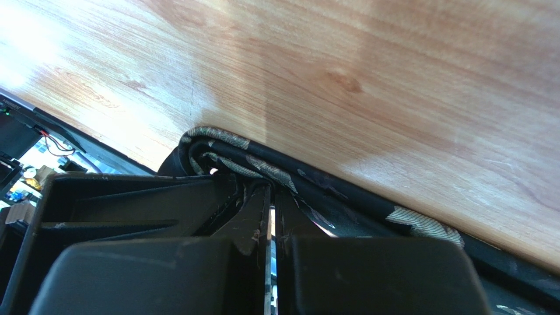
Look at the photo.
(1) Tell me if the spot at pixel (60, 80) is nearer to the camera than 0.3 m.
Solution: yes
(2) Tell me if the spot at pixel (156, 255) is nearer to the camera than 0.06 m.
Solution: yes
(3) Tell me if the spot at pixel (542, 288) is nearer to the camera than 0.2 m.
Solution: yes
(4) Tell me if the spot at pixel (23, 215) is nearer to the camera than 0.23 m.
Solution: yes
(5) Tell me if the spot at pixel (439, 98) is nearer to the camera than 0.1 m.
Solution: yes
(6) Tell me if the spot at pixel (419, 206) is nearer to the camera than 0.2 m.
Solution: yes
